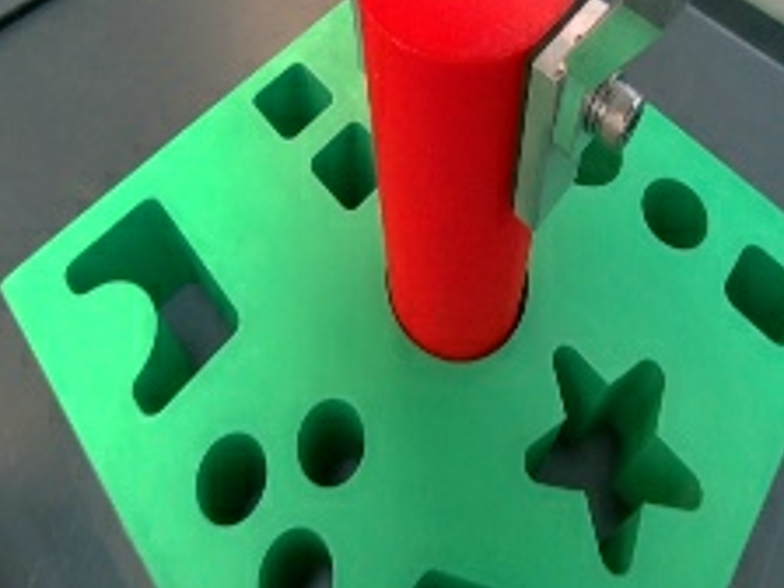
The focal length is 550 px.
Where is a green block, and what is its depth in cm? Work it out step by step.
Position in the image: (299, 484)
Endpoints: (62, 238), (750, 525)
Apparent size = √((750 − 62)² + (525 − 238)²) = 745 px
Actual size ≈ 24.8 cm
Depth = focal length × actual size ÷ apparent size = 550 × 24.8 ÷ 745 = 18.3 cm
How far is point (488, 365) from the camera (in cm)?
18.6
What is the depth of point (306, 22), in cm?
32.0
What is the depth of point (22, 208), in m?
0.260
